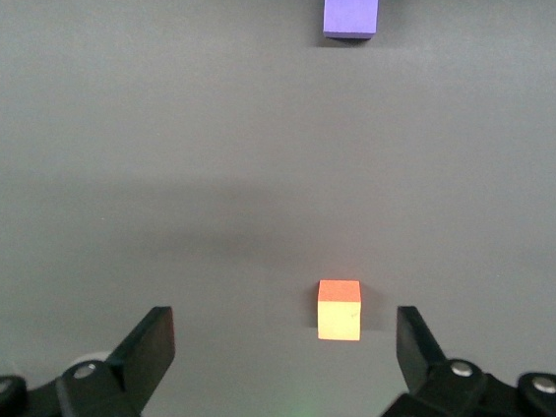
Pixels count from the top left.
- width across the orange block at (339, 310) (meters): 0.063
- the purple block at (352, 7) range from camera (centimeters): 43.9
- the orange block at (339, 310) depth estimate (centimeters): 54.3
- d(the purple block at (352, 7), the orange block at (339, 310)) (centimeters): 39.9
